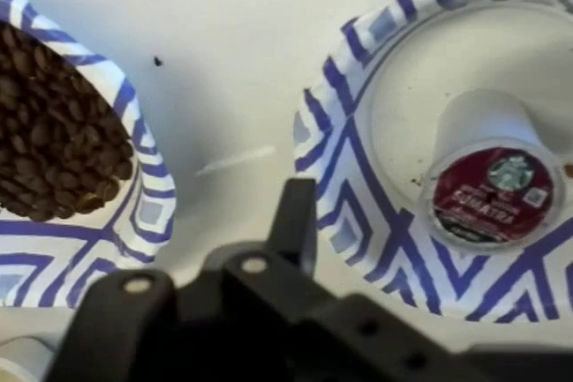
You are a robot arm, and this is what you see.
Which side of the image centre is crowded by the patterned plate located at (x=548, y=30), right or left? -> Right.
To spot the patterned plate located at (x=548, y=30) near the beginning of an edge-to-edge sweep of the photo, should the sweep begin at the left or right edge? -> Right.
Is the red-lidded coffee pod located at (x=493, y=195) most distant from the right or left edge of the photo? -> Left.
